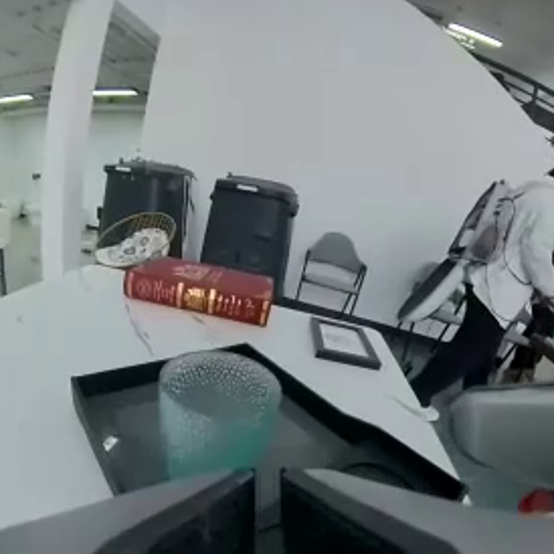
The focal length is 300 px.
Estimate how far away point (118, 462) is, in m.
0.22
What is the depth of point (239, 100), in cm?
221.2
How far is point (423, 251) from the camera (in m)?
2.44
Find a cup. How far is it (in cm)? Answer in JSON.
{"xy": [215, 407], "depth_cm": 17.7}
